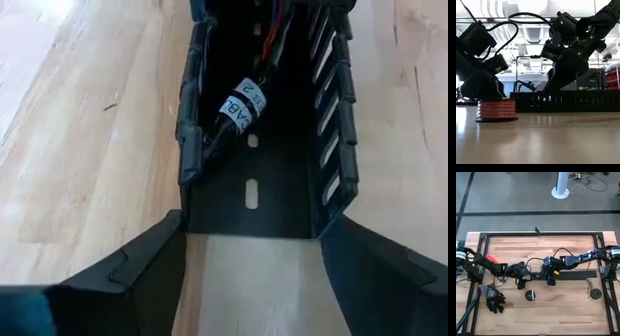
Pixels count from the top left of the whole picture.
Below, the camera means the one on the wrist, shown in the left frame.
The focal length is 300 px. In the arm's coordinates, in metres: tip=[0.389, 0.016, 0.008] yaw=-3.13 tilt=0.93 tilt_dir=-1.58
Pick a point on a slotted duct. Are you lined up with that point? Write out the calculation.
Slotted duct: at (260, 123)
Going straight down, the gripper lands at: (254, 223)
Gap right in the image ≈ 0.003 m
Gap up in the image ≈ 0.042 m
Image right, in the arm's axes = (cos(yaw), sin(yaw)) = (cos(-3.13), sin(-3.13)) = (-1.000, -0.012)
Image up, in the arm's axes = (-sin(yaw), cos(yaw)) = (0.012, -1.000)
Move = gap right × image right + gap up × image up = 0.003 × (-1.000, -0.012) + 0.042 × (0.012, -1.000) = (-0.002, -0.042) m
Target = tip + move = (0.389, 0.016) + (-0.002, -0.042) = (0.387, -0.026) m
Length of the move = √((-0.002)² + (-0.042)²) = 0.042 m
Lined up (within 0.02 m)? 0.042 ≥ 0.02, so no
